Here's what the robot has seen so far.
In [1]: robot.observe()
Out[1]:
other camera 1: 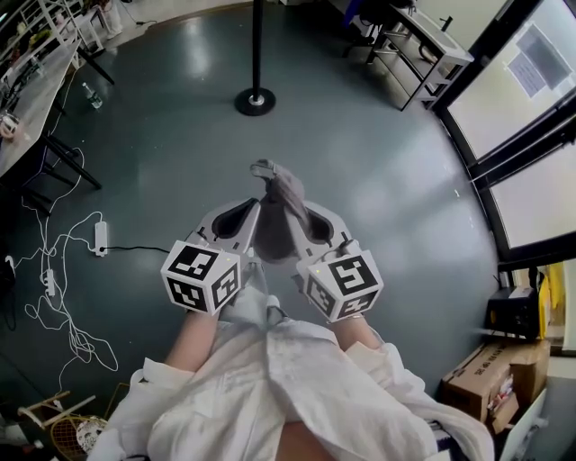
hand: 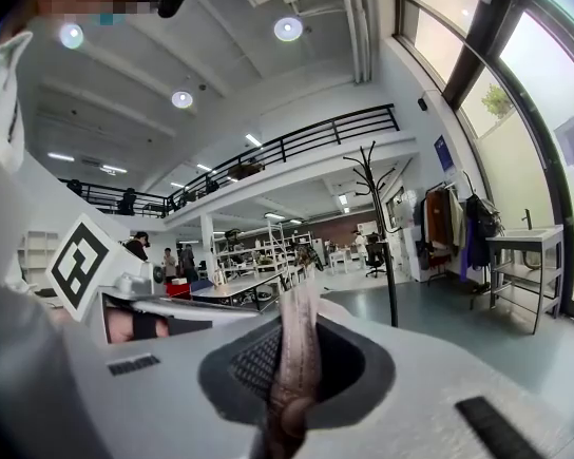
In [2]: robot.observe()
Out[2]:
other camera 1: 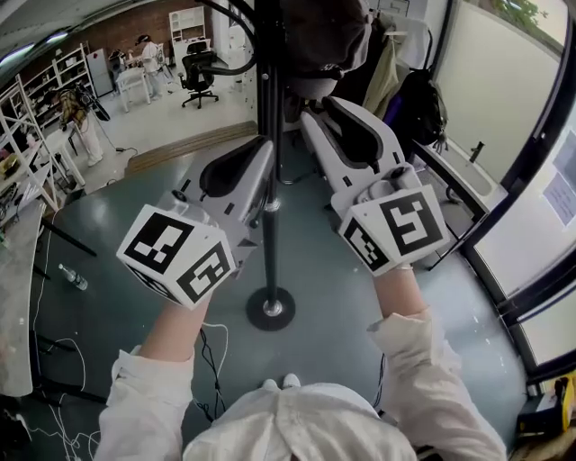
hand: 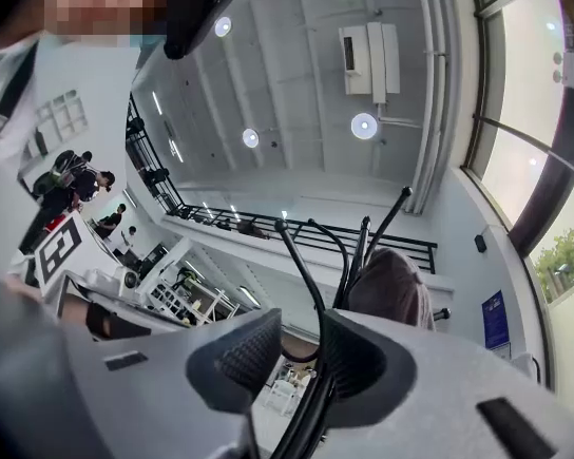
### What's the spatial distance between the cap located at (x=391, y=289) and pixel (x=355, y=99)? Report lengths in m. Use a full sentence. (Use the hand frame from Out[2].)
The cap located at (x=391, y=289) and pixel (x=355, y=99) are 4.44 metres apart.

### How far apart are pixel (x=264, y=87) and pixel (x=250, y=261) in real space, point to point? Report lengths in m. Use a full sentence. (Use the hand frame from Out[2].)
The distance from pixel (x=264, y=87) to pixel (x=250, y=261) is 4.92 metres.

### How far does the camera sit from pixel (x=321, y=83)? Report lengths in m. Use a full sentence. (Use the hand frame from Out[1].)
The camera sees pixel (x=321, y=83) at a depth of 3.21 metres.

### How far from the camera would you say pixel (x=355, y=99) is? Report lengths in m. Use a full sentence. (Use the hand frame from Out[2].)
The z-distance from the camera to pixel (x=355, y=99) is 2.96 metres.

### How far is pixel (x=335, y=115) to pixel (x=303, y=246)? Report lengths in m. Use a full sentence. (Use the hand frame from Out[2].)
The Euclidean distance from pixel (x=335, y=115) to pixel (x=303, y=246) measures 3.40 metres.

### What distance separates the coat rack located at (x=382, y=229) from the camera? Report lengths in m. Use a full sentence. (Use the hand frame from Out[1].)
Seen from the camera, the coat rack located at (x=382, y=229) lies at a depth of 1.04 metres.

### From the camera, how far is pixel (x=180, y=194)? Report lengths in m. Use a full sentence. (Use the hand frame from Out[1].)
The estimated depth of pixel (x=180, y=194) from the camera is 5.27 metres.

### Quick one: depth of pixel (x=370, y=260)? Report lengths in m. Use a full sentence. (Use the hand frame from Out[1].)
The range from the camera to pixel (x=370, y=260) is 4.15 metres.

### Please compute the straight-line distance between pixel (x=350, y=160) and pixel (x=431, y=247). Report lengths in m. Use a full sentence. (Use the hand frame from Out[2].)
The 3D distance between pixel (x=350, y=160) and pixel (x=431, y=247) comes to 3.04 metres.

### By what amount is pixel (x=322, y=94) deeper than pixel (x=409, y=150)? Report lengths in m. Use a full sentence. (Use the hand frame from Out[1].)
Taking pixel (x=409, y=150) as the reference, pixel (x=322, y=94) is farther away by 1.01 metres.

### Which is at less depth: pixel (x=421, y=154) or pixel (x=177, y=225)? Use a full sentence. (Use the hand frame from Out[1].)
Checking pixel (x=421, y=154) against pixel (x=177, y=225), the one with less depth is pixel (x=421, y=154).

